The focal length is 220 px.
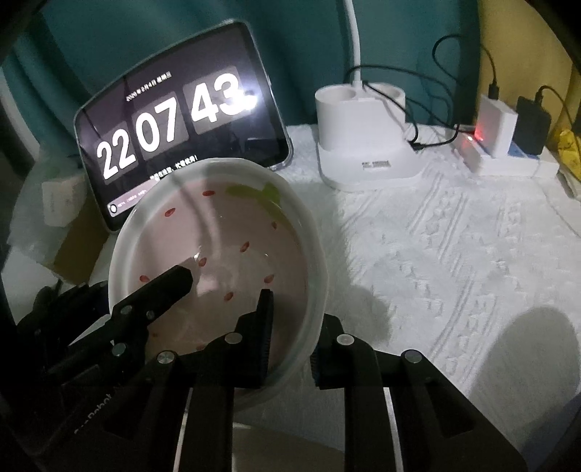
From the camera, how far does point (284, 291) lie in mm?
119

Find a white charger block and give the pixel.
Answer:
[495, 127]

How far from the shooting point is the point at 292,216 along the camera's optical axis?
9.6 cm

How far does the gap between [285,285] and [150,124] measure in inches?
8.48

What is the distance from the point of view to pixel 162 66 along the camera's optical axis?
0.158 m

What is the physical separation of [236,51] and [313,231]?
20.9cm

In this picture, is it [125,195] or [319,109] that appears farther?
[125,195]

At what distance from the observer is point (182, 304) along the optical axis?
0.134m

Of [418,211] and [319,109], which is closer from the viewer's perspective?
[418,211]

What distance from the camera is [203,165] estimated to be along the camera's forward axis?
111mm

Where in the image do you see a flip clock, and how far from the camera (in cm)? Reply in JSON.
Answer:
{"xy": [181, 138], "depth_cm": 19.5}

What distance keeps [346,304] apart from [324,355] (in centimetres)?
7.4

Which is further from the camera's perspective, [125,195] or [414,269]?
[125,195]

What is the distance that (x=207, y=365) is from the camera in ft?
0.205

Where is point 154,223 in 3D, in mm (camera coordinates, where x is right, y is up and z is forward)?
(-81, 8, 119)

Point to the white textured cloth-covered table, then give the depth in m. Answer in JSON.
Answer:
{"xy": [454, 254], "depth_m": 0.138}

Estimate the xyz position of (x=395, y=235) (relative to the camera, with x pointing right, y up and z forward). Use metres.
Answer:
(0.084, 0.002, 0.161)

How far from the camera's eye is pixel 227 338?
77 millimetres

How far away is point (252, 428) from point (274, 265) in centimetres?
10.9

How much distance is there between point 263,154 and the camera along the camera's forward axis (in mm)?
211
